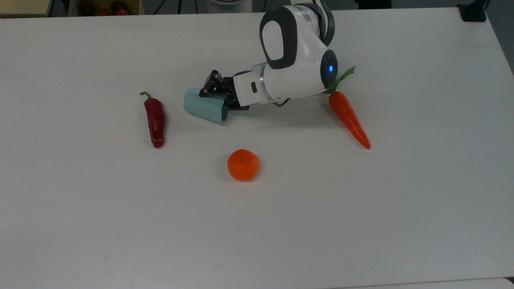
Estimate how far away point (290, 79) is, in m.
0.680
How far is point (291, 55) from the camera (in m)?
0.664
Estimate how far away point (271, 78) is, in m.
0.713
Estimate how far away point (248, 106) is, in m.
0.878
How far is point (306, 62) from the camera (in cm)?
65.6
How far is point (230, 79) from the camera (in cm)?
80.2
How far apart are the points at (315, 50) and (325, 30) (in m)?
0.103
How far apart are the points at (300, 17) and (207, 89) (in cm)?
29.1
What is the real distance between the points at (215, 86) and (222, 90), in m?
0.040
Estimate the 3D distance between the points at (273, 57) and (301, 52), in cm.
5.4
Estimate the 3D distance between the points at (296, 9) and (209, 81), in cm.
25.3
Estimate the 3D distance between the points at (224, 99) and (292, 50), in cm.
27.8
